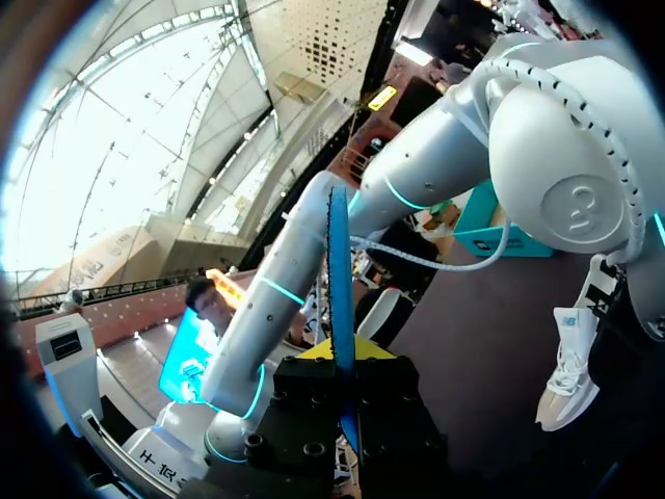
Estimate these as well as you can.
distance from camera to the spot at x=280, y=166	617 cm.
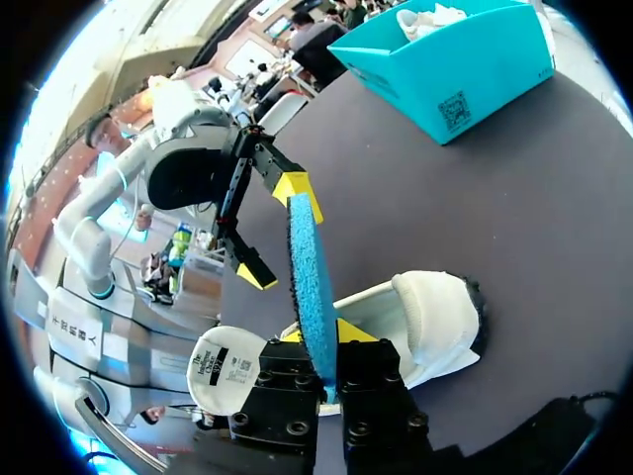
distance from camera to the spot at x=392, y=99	28 cm.
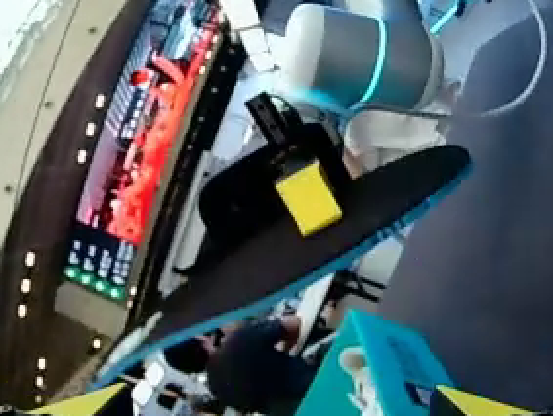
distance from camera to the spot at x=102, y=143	651 cm.
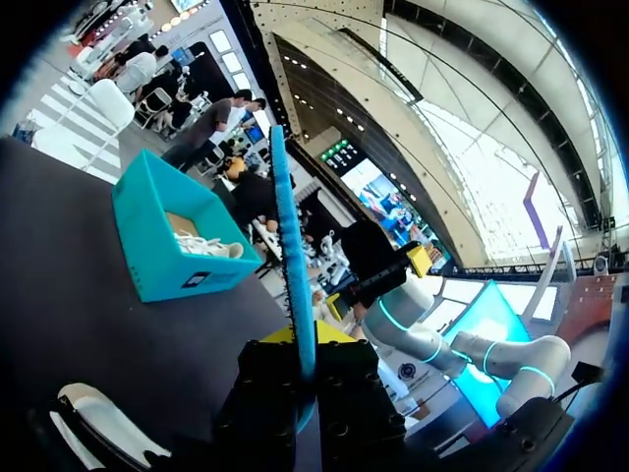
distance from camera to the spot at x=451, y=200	488 cm.
